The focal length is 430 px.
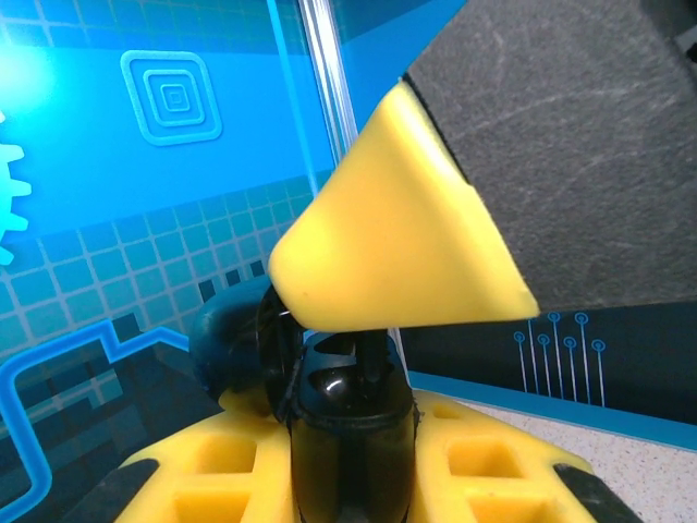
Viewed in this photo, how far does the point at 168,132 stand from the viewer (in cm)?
53.7

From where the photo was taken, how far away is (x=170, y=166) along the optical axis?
539 mm

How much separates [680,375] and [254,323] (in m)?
0.648

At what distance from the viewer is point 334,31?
0.693 m

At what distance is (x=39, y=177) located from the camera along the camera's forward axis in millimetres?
438

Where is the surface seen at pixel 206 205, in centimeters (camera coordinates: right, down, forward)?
(-19.2, -7.5, 57.3)

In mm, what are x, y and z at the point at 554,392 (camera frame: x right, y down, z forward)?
(316, 202, 645)

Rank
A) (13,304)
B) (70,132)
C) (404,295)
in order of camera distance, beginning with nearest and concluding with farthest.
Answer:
(404,295) < (13,304) < (70,132)

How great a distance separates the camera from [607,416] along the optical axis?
581 mm

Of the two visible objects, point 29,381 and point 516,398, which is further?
point 516,398

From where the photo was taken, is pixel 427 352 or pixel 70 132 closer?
pixel 70 132

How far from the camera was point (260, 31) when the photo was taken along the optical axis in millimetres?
640

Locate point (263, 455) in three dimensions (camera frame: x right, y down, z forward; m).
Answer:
(-0.013, 0.029, 0.063)

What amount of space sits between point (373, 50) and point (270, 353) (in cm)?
69.2

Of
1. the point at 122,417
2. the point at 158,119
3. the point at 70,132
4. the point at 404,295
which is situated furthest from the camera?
the point at 158,119

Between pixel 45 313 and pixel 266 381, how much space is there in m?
0.485

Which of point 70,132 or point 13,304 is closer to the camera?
point 13,304

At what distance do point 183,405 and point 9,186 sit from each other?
0.316 metres

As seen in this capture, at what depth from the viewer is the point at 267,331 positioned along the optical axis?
68 mm

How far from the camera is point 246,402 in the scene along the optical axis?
6.6 cm

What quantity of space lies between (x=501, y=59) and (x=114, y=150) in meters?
0.538

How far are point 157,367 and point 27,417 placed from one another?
0.134 m

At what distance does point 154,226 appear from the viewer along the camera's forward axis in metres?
0.522
